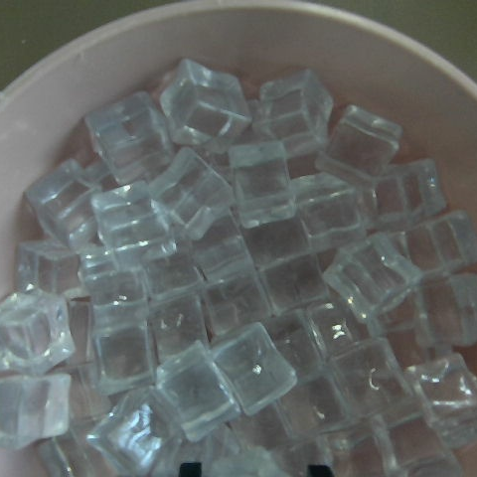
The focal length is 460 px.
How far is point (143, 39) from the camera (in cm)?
13.6
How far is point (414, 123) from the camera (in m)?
0.16
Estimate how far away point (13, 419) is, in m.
0.14
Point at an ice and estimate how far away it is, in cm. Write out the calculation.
Pixel: (15, 411)
Edge pixels: (16, 377), (20, 447)
Span in the image = sqrt((20 - 16)**2 + (447 - 377)**2) = 70 px
True span ~ 2.1 cm
Depth = focal length * true span / span in the image = 460 * 2.1 / 70 = 13.8 cm
